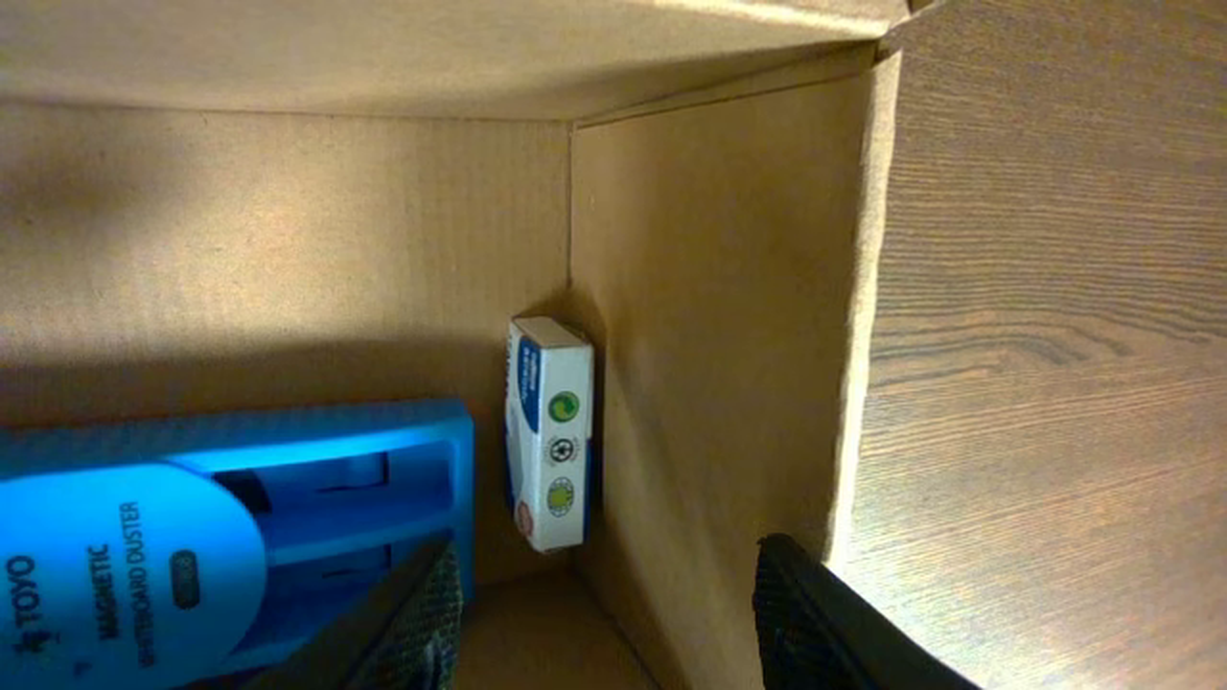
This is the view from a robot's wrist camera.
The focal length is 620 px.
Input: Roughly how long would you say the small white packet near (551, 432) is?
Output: 5.6 cm.
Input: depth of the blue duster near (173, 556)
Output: 11.9 cm.
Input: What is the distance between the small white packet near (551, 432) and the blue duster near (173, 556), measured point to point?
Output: 7.8 cm.
